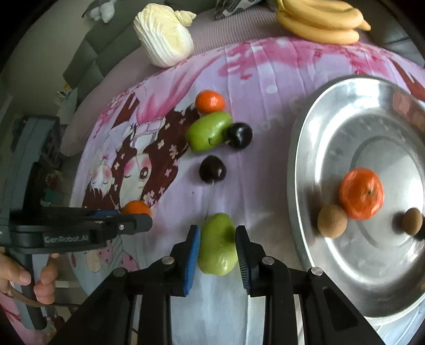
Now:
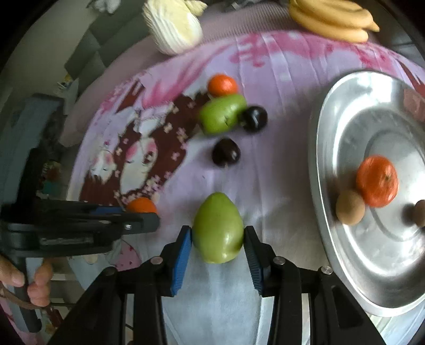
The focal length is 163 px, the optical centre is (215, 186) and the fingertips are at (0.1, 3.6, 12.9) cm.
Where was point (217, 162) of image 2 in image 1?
[205, 178]
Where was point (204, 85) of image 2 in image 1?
[193, 101]
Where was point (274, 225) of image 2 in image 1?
[257, 238]
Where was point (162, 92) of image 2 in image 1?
[155, 107]
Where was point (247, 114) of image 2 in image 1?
[232, 131]
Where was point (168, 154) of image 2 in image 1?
[162, 170]
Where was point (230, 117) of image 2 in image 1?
[214, 136]
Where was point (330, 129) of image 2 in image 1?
[314, 142]
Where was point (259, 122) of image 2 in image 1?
[244, 139]
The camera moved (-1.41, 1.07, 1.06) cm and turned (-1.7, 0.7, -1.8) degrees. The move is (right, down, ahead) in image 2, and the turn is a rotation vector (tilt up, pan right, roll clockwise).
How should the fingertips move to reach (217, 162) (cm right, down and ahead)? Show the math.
In image 1: (205, 178)
Lens distortion: small
Without the rotation = (205, 178) rotated by (1.7, -0.7, 1.8) degrees = (203, 173)
Shift in x = 203 - 217 = -14 px
Pixels from centre = 203 - 215 = -12 px
Depth = (focal length · move right - pixels from centre · move ahead) / shift = (163 · (-1.41) - (-12) · 1.06) / (-14) = (-229.83 - (-12.72)) / (-14) = -217.11 / (-14) = 15.5 cm
Right of the camera = (x - centre x) · depth / focal length = (217 - 215) · 15.5 / 163 = 0.2 cm
Down from the camera = (y - centre y) · depth / focal length = (162 - 186) · 15.5 / 163 = -2.3 cm
From the fingertips = (right, down, depth) - fingertips = (0.2, -2.3, 15.5) - (0.1, 3.6, 12.9) = (0.1, -5.9, 2.6) cm
Would closing now pinch that exact spot? no
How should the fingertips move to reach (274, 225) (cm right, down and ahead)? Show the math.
In image 1: (257, 238)
Lens distortion: too large to triangulate
Estimated depth ≈ 12.5 cm
Right of the camera ≈ 4.8 cm
Down from the camera ≈ 3.2 cm
From the fingertips = (right, down, depth) - fingertips = (4.8, 3.2, 12.5) - (0.1, 3.6, 12.9) = (4.7, -0.4, -0.4) cm
Would closing now pinch that exact spot? maybe
